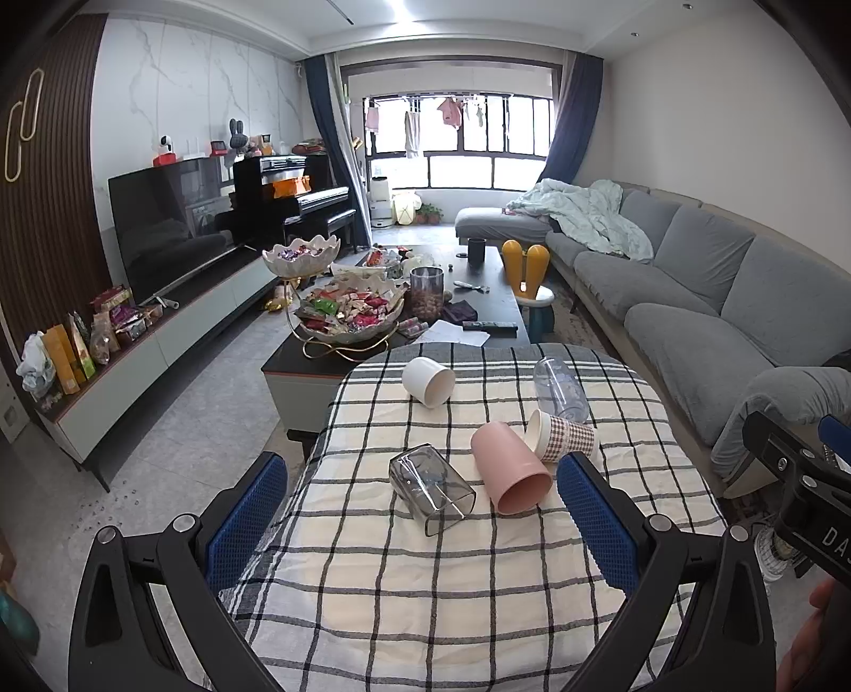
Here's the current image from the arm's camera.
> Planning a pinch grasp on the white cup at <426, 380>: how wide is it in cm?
8.4 centimetres
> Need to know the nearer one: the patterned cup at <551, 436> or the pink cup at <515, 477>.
the pink cup
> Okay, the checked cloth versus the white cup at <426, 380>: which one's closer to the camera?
the checked cloth
